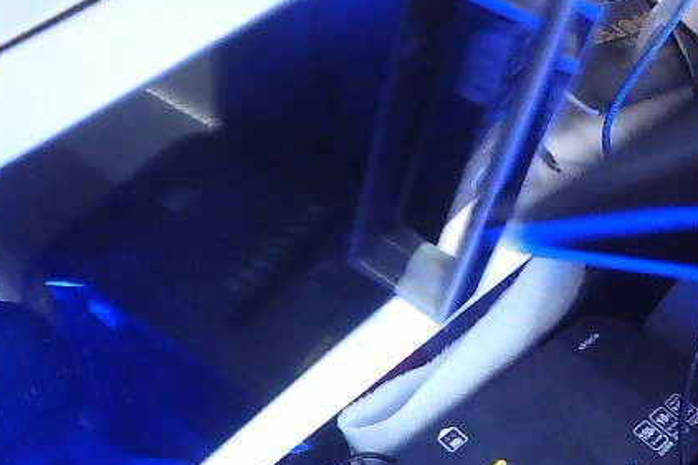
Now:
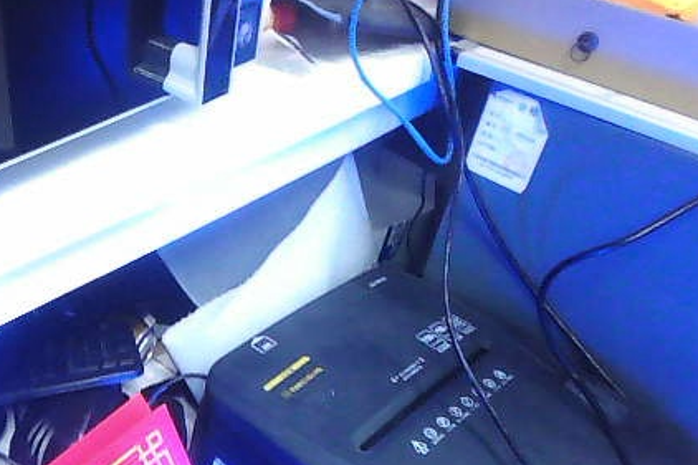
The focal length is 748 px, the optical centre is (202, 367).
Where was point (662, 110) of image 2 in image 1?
out of view
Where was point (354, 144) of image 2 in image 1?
hidden
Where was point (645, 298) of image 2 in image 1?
out of view
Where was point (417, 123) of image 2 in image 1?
hidden
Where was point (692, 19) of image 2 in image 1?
out of view
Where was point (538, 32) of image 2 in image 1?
out of view
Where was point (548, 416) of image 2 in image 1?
out of view
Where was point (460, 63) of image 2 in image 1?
out of view
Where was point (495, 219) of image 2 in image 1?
out of view
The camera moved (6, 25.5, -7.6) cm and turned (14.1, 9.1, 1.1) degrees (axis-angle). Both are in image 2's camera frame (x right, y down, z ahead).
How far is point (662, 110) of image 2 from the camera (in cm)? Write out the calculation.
In image 1: out of view, so can't triangulate
Depth by eye ≈ 66.7 cm
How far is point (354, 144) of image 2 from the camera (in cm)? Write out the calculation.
In image 1: hidden, so can't triangulate
Depth by eye ≈ 75.1 cm
